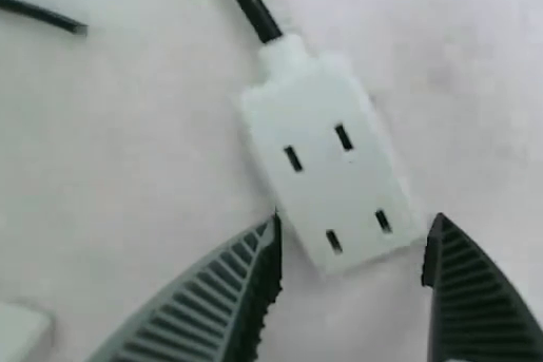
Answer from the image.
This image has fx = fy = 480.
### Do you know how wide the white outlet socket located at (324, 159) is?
3.1 centimetres

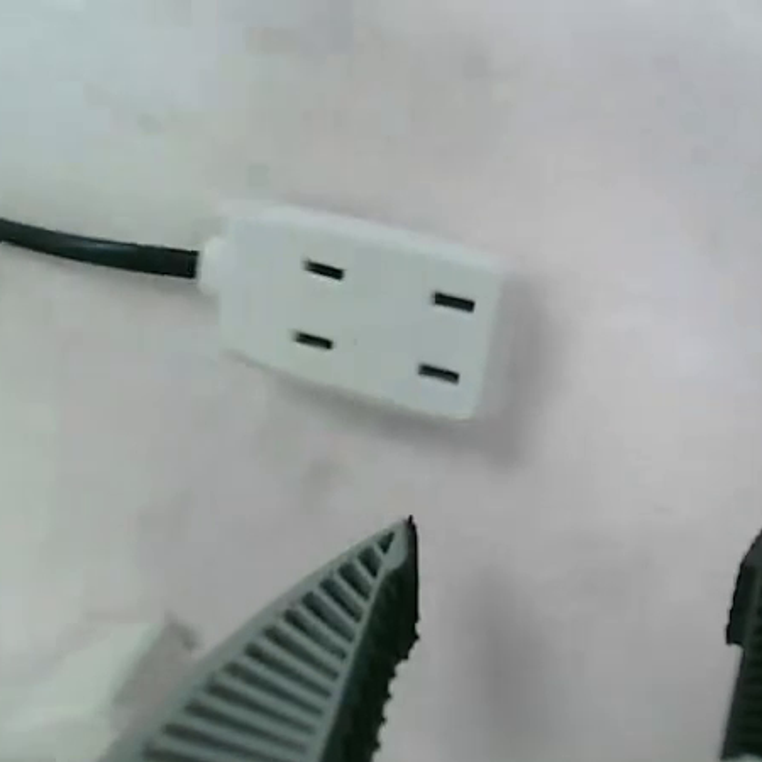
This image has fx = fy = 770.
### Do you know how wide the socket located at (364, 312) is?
2.8 centimetres

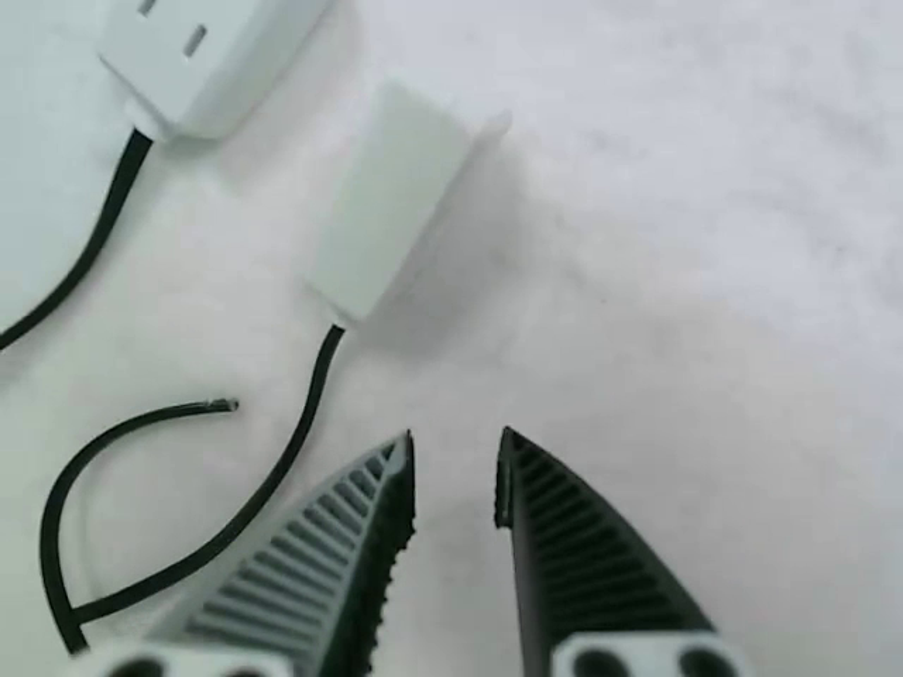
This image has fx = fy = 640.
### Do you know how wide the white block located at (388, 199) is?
2.0 centimetres

